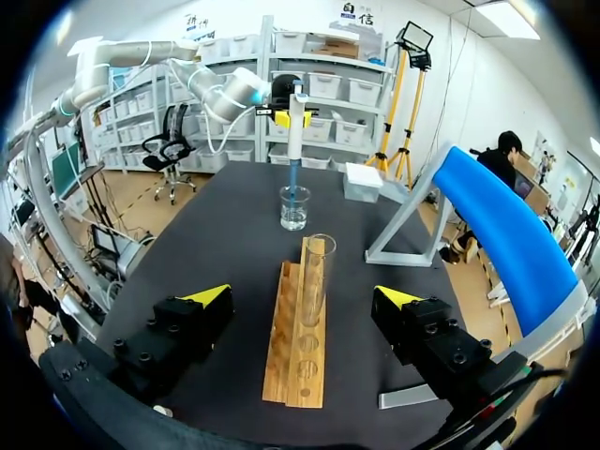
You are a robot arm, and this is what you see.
- Tell me how wide the white box @ (361,183) is. No need to be exact. Say it as you would aloud.
- eleven centimetres
